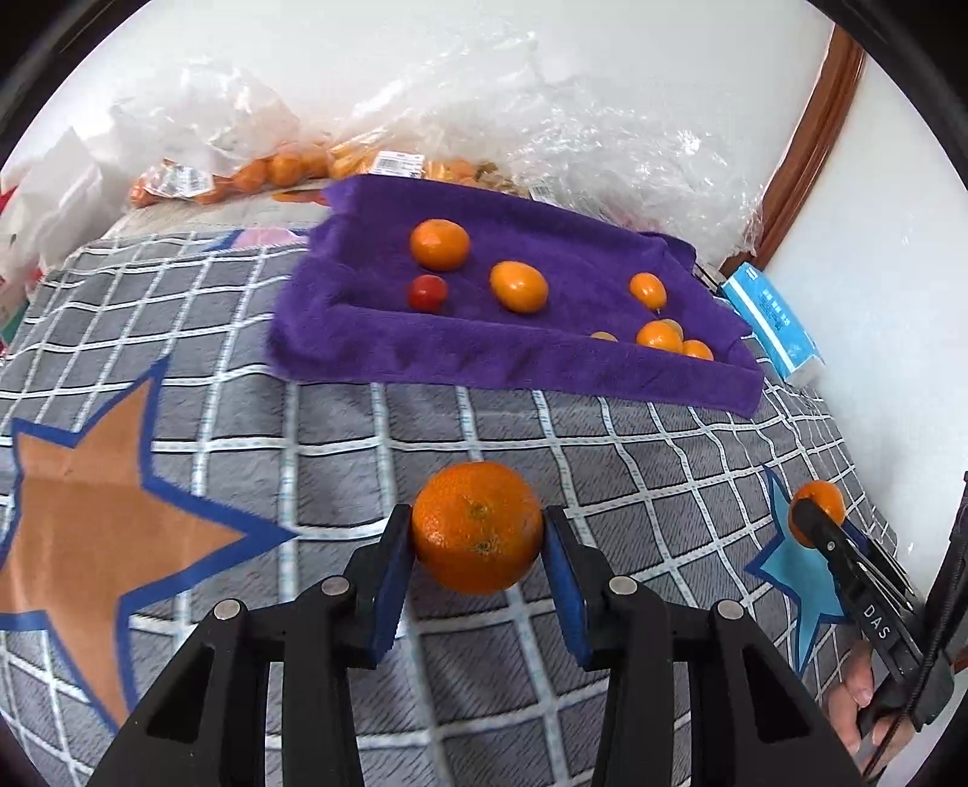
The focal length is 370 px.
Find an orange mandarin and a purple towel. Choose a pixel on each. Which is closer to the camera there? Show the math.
Orange mandarin: at (476, 526), depth ≈ 9.7 cm
Purple towel: at (484, 356), depth ≈ 17.2 cm
Compare the depths: 9.7 < 17.2
Answer: orange mandarin
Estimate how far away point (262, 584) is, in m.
0.103
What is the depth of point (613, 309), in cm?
27.6
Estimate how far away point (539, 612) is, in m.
0.126
